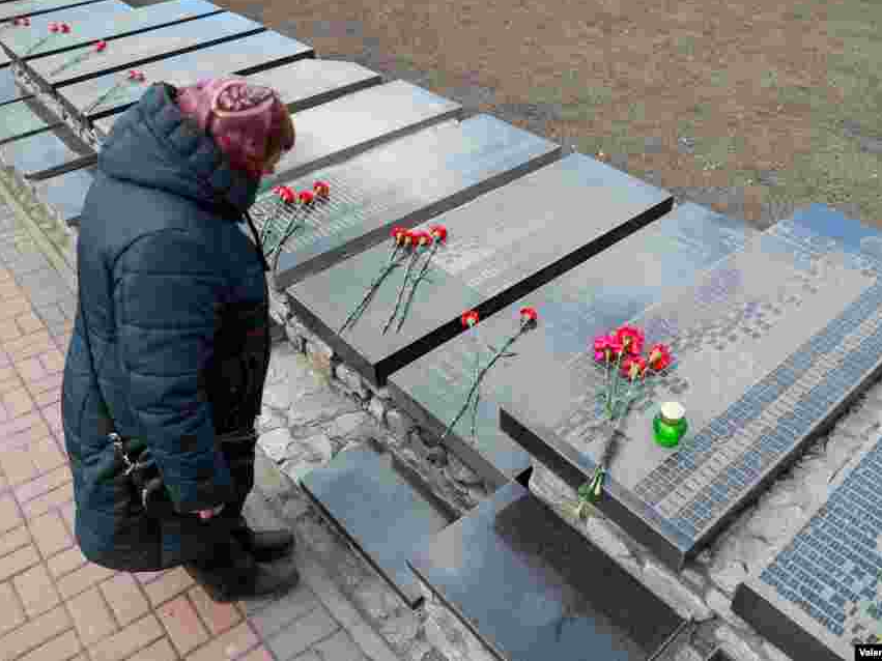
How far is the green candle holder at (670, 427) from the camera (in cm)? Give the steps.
Edge pixels: (670, 401), (670, 447)
Real span ≈ 18.0 cm
Span in pixels = 447 − 401 = 46 px
Focal length ≈ 740 px
Depth = focal length × real span / span in pixels = 740 × 18.0 / 46 = 289.6 cm
